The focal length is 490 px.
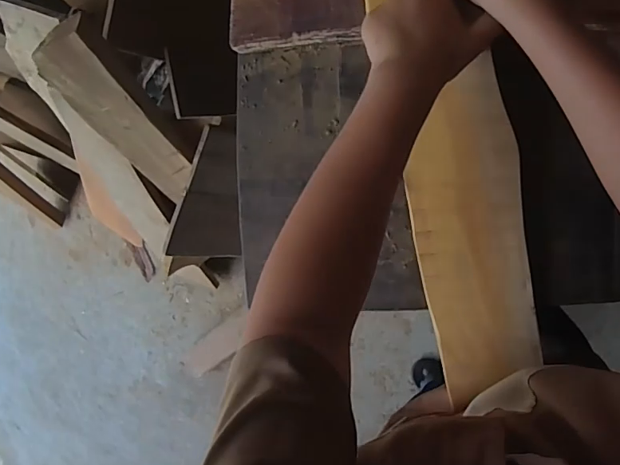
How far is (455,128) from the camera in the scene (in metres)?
0.42

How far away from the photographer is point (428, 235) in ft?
1.48

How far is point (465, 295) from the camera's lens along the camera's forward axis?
1.477ft

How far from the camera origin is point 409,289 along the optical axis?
0.48 meters

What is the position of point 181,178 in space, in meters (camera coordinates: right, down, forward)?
(-0.255, -0.102, 0.938)

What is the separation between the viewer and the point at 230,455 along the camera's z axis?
238 millimetres

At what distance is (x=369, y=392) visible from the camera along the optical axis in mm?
1300

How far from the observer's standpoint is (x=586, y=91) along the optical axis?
0.28 m

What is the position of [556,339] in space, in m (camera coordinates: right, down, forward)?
(0.283, 0.129, 0.512)

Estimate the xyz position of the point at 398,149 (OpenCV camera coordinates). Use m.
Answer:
(0.060, -0.057, 0.329)

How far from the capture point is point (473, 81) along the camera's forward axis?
1.330ft

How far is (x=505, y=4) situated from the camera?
307mm
